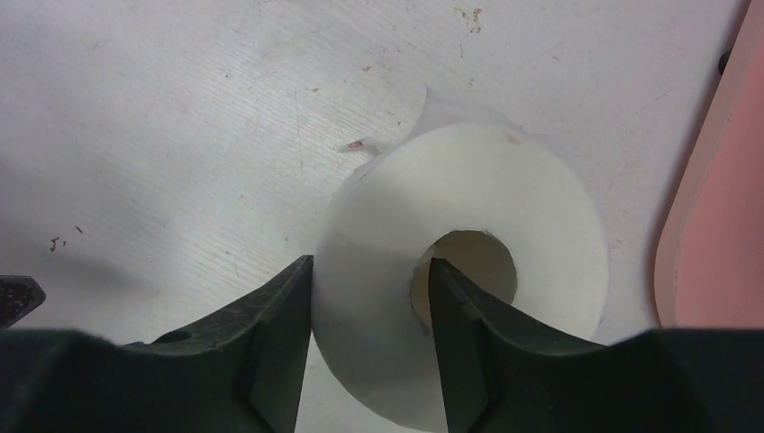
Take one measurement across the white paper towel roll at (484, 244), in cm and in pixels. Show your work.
Real size ≈ 10.7 cm
Edge pixels: (320, 351), (579, 184)
Size in pixels = √((579 − 320)² + (351 − 184)²) = 308 px
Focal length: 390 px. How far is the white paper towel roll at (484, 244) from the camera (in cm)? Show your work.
Distance = focal length × real size ÷ size in pixels = 390 × 10.7 ÷ 308 = 13.5 cm
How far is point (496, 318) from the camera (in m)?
0.085
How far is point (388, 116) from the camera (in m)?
0.242
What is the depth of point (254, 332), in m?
0.077
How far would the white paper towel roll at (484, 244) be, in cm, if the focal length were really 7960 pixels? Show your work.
Distance = focal length × real size ÷ size in pixels = 7960 × 10.7 ÷ 308 = 276.5 cm
